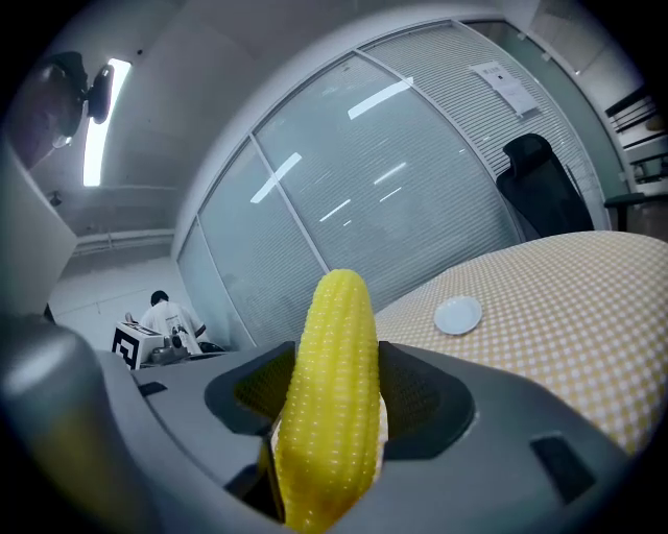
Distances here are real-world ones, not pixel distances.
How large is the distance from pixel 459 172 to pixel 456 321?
76.9 centimetres

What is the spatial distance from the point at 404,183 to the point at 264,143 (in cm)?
106.8

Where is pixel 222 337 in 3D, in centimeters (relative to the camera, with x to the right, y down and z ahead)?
(-134.3, 86.1, 155.1)

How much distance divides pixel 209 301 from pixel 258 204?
134.3 cm

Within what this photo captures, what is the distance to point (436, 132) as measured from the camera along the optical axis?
61.2 cm

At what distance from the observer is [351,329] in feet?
0.268

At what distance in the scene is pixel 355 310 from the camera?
0.298 feet

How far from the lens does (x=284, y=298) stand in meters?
1.102

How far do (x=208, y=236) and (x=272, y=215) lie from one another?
936 millimetres

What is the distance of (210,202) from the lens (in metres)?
1.285

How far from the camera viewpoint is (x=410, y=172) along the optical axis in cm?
71.0

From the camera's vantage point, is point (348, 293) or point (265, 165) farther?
point (265, 165)

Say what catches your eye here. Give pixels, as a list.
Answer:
- corn cob [331, 397]

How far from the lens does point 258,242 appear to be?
1.109 m

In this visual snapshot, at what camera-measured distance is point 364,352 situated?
0.077 meters

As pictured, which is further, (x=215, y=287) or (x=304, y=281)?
(x=215, y=287)

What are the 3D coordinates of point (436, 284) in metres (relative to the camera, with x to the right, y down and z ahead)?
(0.430, 0.080, 0.601)

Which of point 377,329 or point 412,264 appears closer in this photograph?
point 377,329
